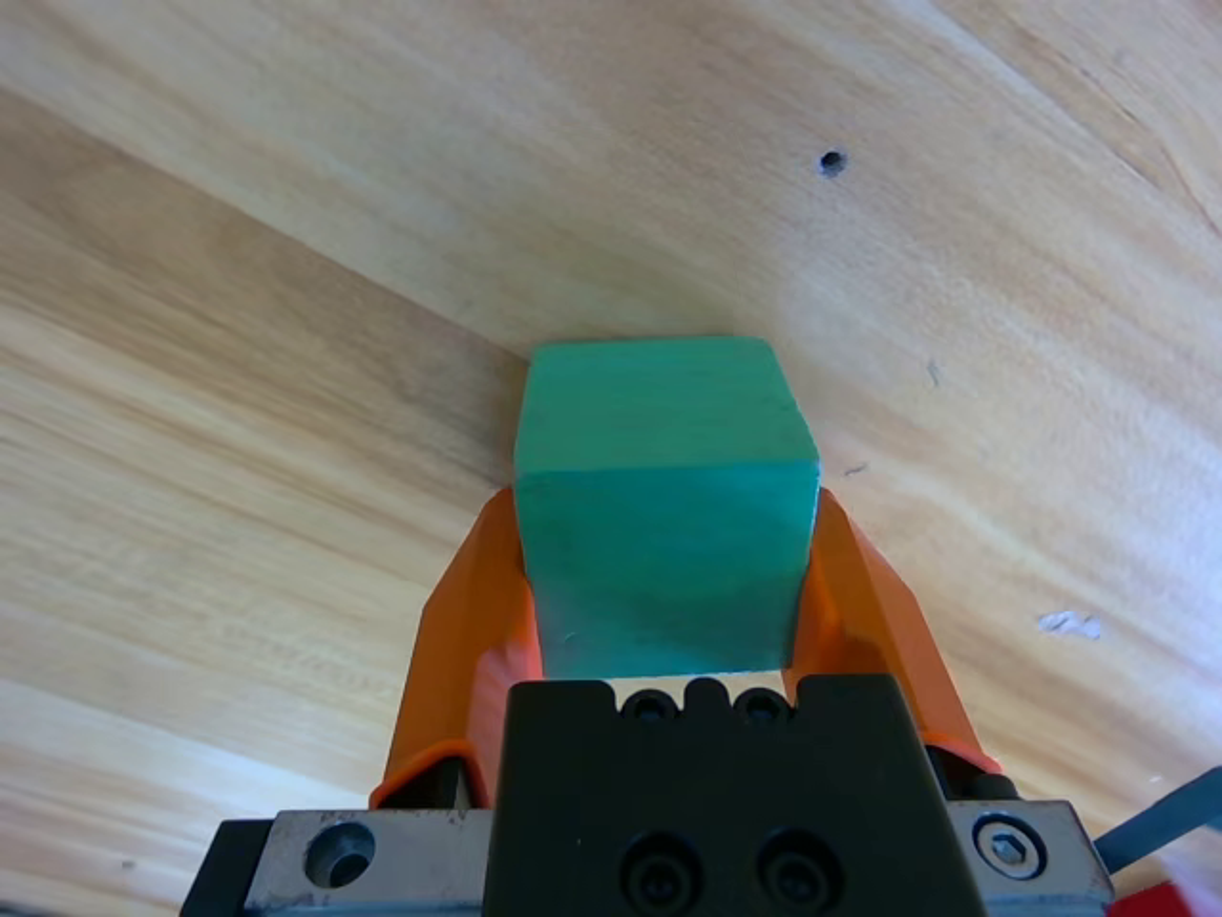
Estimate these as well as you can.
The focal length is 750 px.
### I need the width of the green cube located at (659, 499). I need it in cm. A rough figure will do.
4 centimetres

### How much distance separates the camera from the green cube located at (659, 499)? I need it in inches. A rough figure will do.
4 inches

